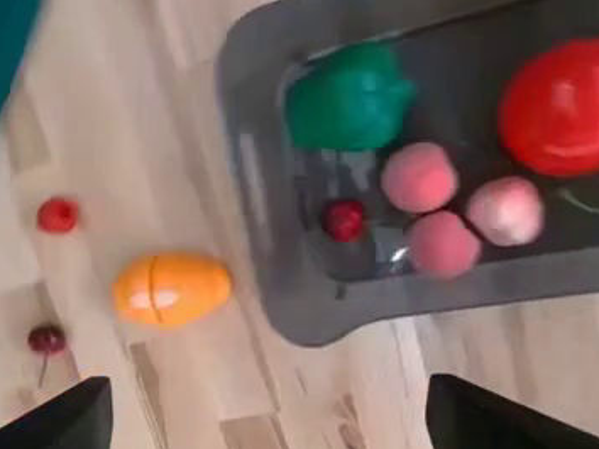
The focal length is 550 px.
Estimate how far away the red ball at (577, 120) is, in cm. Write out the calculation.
True size ≈ 5.5 cm
Edges: (577, 39), (577, 177)
Size in pixels = 177 - 39 = 138 px
Depth = focal length · true size / size in pixels = 550 · 5.5 / 138 = 21.9 cm
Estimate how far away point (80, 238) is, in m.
0.347
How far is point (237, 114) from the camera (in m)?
0.228
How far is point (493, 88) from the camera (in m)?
0.260
